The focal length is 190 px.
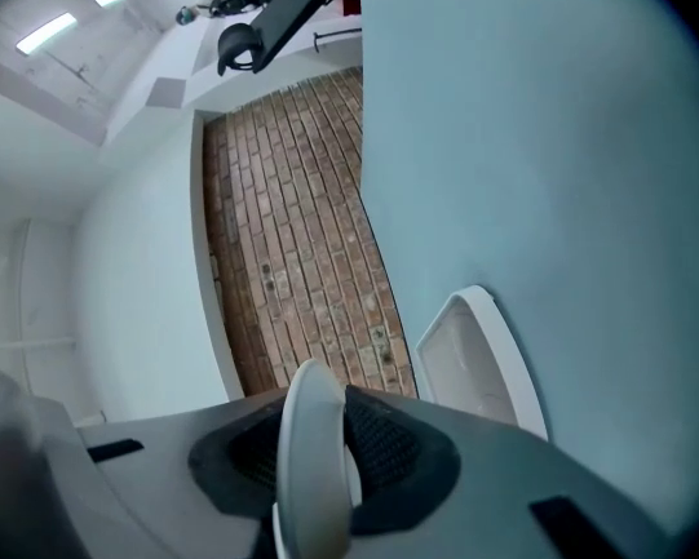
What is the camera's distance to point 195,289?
1.970ft

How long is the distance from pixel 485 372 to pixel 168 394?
1074 mm

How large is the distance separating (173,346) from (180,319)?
124 mm

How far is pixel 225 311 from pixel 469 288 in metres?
0.847

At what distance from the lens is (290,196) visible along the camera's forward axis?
766 millimetres

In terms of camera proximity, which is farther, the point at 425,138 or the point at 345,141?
the point at 345,141

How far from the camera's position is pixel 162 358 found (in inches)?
22.67

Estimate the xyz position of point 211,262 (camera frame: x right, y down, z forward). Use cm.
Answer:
(-60.4, -8.2, 74.2)

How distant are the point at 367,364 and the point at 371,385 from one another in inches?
3.26

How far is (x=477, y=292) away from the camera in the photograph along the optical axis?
0.197 metres

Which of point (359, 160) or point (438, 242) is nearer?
point (438, 242)

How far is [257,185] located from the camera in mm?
781

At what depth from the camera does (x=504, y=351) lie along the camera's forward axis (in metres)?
0.159

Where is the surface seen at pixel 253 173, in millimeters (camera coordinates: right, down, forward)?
(-431, -499, 790)

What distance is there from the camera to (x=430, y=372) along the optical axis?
400mm

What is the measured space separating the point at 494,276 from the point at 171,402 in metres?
1.121

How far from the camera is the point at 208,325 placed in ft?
1.933

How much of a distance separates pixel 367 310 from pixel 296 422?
639 millimetres

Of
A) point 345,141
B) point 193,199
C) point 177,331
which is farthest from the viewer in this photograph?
point 345,141

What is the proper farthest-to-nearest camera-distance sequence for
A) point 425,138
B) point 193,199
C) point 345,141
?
point 345,141 > point 193,199 > point 425,138

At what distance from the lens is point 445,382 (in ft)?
1.065

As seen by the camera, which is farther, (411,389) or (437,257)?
(411,389)

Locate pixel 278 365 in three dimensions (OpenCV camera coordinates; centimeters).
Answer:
(-27.5, 34.0, 69.4)
